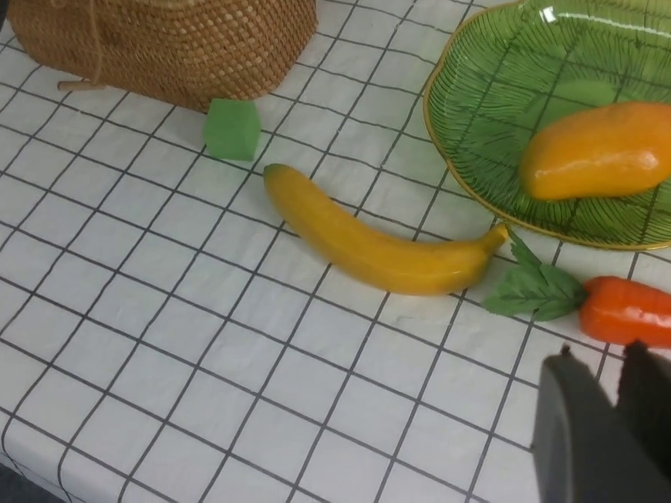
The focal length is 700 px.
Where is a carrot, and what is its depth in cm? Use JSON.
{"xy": [629, 312], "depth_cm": 42.6}
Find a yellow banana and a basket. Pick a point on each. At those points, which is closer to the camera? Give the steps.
Yellow banana: at (406, 266), depth ≈ 46.6 cm
Basket: at (193, 38), depth ≈ 52.0 cm
Comparison: 46.6 < 52.0
Closer: yellow banana
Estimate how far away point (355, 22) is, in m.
0.640
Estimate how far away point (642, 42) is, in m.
0.572
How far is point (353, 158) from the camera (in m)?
0.557
